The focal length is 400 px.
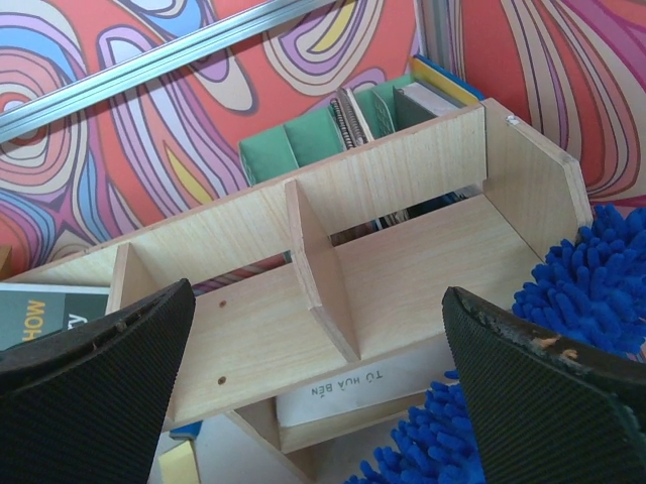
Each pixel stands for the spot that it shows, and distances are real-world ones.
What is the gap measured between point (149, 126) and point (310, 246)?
17.55 inches

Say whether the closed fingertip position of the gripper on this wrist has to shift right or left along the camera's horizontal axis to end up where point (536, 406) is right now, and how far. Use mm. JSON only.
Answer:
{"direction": "right", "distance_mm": 48}

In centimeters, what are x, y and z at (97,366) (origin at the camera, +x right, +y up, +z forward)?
(-5.0, -2.7, 8.8)

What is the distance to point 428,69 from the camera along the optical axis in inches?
23.34

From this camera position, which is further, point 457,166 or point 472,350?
point 457,166

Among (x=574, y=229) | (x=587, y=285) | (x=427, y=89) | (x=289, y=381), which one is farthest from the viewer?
(x=427, y=89)

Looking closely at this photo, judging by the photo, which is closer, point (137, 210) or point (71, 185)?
point (71, 185)

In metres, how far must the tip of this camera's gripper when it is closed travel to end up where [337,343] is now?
0.19

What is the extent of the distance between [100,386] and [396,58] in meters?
0.68

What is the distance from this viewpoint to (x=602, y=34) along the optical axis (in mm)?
348

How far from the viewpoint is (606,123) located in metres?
0.38

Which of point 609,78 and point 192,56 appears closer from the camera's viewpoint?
point 609,78

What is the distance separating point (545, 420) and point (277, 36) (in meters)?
0.62

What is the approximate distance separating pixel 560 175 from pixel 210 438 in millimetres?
585

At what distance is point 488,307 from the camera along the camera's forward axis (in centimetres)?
11.6

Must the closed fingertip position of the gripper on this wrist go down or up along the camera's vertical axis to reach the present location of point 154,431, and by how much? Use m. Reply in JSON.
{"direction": "down", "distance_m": 0.037}

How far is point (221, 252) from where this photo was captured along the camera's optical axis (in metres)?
0.41

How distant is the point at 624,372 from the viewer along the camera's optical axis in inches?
2.76

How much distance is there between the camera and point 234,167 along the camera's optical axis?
28.17 inches

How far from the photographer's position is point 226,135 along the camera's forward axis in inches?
26.52

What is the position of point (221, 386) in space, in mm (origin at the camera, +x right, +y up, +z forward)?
(-93, -130, 370)

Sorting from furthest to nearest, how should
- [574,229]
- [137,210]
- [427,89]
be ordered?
[137,210] > [427,89] > [574,229]

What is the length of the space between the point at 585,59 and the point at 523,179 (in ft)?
0.47

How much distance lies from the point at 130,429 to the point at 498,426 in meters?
0.10

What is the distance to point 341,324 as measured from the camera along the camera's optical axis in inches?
12.87

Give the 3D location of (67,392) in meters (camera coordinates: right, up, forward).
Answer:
(-0.050, -0.029, 0.078)

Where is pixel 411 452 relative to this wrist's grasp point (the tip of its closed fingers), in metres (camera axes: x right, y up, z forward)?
(0.058, -0.112, 0.100)
